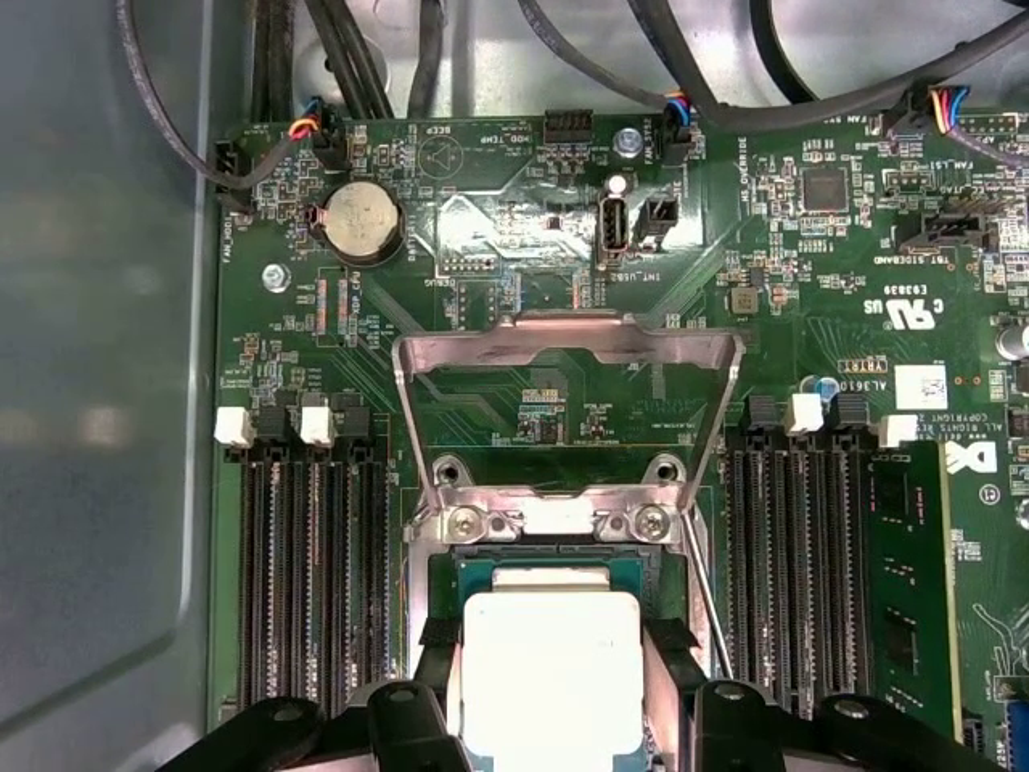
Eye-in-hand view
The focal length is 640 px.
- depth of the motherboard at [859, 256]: 16.6 cm
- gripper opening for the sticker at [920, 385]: 1.3 cm
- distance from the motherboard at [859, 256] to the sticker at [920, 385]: 3.7 cm
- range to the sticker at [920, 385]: 16.3 cm
